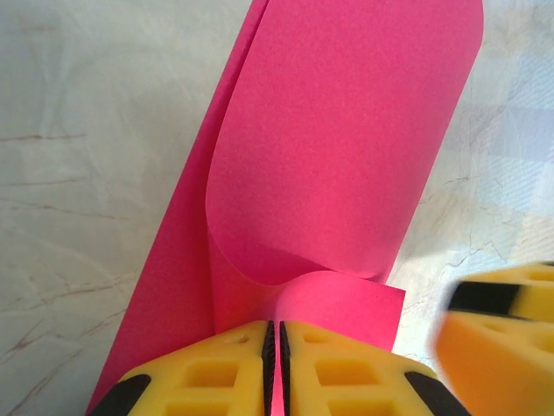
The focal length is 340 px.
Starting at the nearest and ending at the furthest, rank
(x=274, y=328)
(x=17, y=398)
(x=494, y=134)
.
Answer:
(x=17, y=398), (x=274, y=328), (x=494, y=134)

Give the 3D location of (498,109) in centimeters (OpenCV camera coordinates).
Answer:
(10.6, -4.8, 16.5)

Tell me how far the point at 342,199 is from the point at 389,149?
0.026 metres

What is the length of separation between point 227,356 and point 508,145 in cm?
19.5

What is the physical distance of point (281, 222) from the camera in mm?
86

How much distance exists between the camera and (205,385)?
0.070m

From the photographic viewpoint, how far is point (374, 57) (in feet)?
0.306

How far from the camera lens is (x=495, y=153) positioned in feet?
0.589

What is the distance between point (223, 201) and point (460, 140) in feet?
0.387

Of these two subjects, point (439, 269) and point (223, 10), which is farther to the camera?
point (439, 269)

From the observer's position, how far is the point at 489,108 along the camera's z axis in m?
0.157

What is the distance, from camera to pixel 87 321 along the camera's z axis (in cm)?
6.0

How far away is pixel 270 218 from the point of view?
0.083m

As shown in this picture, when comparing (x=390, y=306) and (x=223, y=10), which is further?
(x=390, y=306)

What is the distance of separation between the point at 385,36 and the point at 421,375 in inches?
3.29

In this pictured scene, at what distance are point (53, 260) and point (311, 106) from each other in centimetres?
6.2

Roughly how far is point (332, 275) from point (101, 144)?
0.246 ft

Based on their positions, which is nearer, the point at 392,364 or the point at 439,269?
the point at 392,364

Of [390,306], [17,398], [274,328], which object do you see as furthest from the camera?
[390,306]

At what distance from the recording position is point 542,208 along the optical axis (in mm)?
303

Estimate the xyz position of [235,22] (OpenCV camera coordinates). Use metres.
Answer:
(-0.008, -0.034, 0.063)

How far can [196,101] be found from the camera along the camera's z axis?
6.2 cm

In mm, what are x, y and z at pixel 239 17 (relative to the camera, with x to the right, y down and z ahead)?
(-7, -35, 63)
